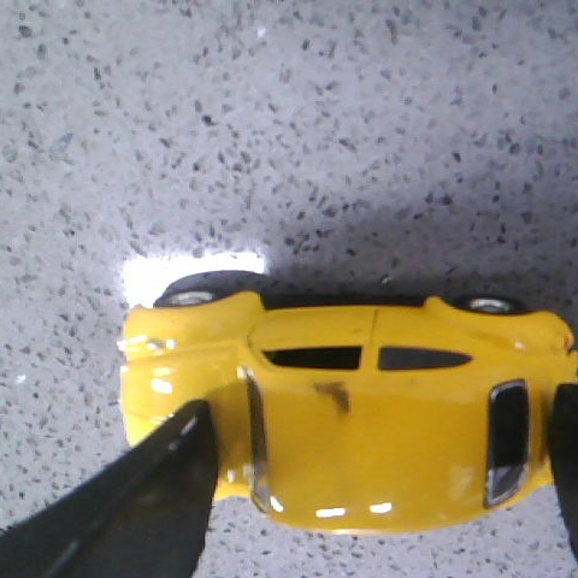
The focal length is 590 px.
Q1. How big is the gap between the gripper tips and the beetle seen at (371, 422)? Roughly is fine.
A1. 1cm

